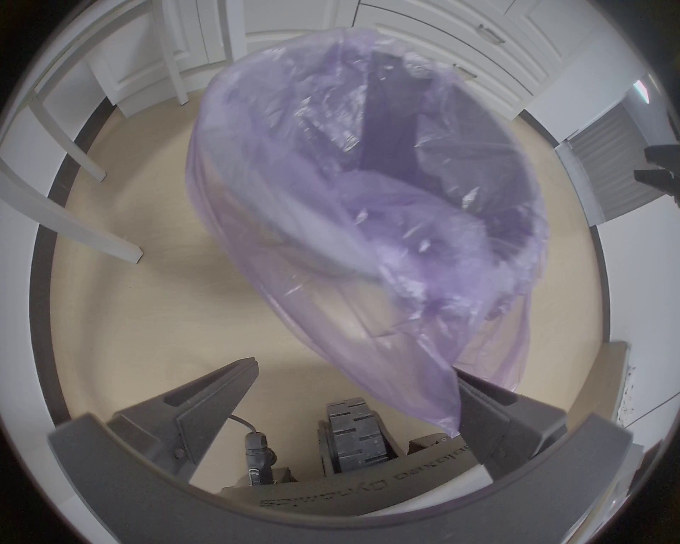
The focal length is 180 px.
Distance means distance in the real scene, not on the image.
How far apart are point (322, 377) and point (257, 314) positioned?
0.142 m

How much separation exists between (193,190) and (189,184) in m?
0.022

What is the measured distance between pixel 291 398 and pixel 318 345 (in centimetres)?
9.8

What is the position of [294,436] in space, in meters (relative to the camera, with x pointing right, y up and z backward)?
(-0.071, -0.267, -0.233)

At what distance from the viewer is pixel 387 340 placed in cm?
29.1

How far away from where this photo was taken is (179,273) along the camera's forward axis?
253 mm

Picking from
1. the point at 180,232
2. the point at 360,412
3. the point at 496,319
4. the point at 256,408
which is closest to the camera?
the point at 360,412

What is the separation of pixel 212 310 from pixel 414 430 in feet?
1.380

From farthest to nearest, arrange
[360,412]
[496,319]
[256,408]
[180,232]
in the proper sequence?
1. [496,319]
2. [180,232]
3. [256,408]
4. [360,412]

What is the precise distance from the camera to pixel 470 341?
1.049 feet

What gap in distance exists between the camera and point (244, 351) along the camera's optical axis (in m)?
0.252

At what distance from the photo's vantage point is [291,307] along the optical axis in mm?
277

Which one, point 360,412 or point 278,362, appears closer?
point 360,412

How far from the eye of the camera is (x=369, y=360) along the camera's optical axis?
0.920 ft

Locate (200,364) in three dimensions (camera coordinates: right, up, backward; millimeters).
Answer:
(-222, -148, -234)

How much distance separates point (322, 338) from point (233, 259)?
191mm

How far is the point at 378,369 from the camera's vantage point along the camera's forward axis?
0.913 feet

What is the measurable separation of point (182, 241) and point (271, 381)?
284mm

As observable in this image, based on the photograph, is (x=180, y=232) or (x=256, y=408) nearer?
(x=256, y=408)

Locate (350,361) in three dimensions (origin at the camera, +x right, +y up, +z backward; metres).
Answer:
(0.020, -0.142, -0.275)

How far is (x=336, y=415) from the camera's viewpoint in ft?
0.603

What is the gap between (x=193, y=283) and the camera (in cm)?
25.5
